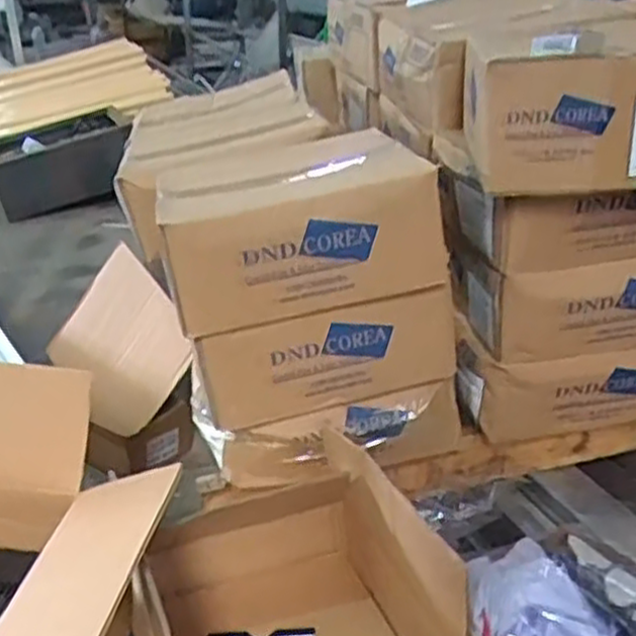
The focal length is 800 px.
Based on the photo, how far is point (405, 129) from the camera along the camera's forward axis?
1248 mm

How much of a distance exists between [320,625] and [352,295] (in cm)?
39.8

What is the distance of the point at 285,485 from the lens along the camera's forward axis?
3.307 feet

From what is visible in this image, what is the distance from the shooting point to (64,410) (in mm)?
880

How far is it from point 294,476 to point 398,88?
635 mm

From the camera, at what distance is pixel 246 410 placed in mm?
951

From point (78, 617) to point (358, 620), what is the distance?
0.41 meters

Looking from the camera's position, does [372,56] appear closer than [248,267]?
No

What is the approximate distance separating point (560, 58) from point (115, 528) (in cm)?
65.6

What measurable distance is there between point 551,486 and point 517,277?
34.6cm

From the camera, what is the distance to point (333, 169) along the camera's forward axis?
0.97 meters

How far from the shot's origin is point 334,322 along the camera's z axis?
0.93 m

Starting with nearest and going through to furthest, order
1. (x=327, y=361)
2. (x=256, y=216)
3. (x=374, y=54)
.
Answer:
1. (x=256, y=216)
2. (x=327, y=361)
3. (x=374, y=54)

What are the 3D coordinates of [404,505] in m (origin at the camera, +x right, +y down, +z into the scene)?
(0.090, 0.193, 0.819)

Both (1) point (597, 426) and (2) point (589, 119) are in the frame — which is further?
(1) point (597, 426)

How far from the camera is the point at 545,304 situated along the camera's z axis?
0.99 metres

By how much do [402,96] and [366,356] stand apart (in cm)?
49.6

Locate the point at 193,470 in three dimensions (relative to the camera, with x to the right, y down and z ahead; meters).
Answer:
(-0.204, 0.250, 1.293)

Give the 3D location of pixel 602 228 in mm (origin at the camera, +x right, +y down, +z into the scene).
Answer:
(338, -107, 967)

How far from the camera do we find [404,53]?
3.999ft

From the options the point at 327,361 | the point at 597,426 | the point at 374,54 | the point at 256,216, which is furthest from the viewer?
the point at 374,54

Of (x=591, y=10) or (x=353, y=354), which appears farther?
(x=591, y=10)

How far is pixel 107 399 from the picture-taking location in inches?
48.73
